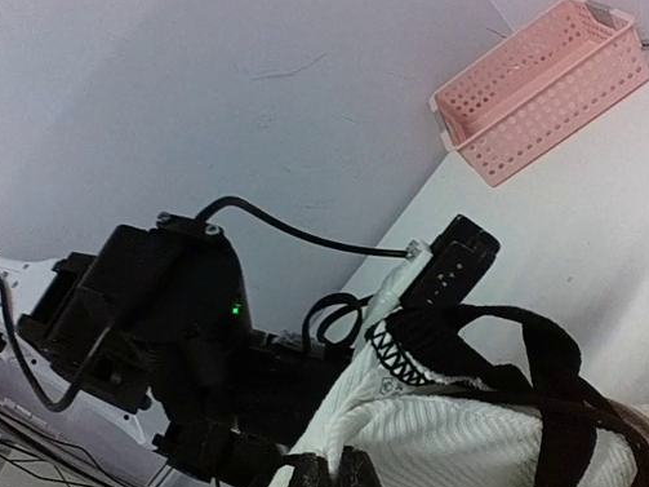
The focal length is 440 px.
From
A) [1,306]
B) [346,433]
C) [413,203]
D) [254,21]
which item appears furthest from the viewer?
[413,203]

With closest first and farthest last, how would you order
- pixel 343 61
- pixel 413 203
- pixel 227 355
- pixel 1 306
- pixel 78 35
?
1. pixel 227 355
2. pixel 1 306
3. pixel 78 35
4. pixel 343 61
5. pixel 413 203

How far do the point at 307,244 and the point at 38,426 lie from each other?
51.9 centimetres

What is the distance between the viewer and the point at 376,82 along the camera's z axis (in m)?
0.65

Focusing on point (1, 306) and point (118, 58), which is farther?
point (118, 58)

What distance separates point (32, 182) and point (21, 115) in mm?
93

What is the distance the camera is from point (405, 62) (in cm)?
65.8

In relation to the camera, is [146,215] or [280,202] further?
[280,202]

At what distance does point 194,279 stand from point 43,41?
533 millimetres

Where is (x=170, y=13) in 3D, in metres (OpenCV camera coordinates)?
(-0.211, -0.315, 0.529)

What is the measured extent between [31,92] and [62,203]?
0.523ft

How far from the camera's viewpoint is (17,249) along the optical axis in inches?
20.18

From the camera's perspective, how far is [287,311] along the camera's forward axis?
0.66m

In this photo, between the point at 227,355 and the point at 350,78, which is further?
the point at 350,78

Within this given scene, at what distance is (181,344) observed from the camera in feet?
0.51

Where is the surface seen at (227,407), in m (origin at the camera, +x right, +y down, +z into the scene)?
(-0.049, 0.082, 0.209)

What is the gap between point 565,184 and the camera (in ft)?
1.47

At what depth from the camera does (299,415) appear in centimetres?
20.4

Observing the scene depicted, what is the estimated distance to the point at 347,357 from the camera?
225mm

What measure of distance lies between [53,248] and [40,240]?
2.2 cm

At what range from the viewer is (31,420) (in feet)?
1.81

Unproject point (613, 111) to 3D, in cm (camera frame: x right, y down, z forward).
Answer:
(35.2, -16.2, 44.8)

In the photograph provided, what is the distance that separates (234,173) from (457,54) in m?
0.43
